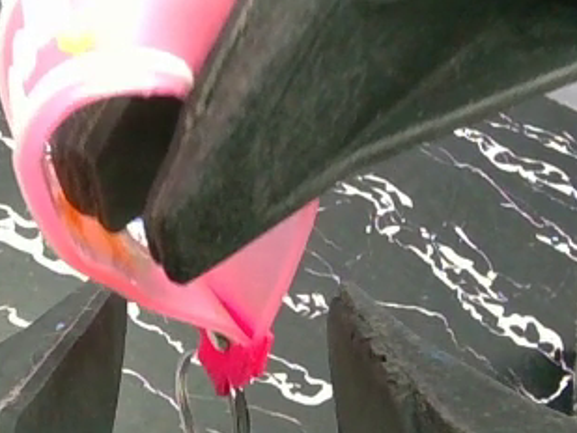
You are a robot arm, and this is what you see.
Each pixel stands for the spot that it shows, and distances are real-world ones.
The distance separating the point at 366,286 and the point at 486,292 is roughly 8.7 cm.
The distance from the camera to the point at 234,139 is 7.3 cm.
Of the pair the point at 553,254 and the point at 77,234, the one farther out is the point at 553,254.
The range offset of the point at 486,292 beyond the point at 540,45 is 35.9 cm.
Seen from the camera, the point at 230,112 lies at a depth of 7.2 cm.
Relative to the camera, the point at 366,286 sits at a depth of 42.8 cm.
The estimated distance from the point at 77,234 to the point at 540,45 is 7.0 cm.
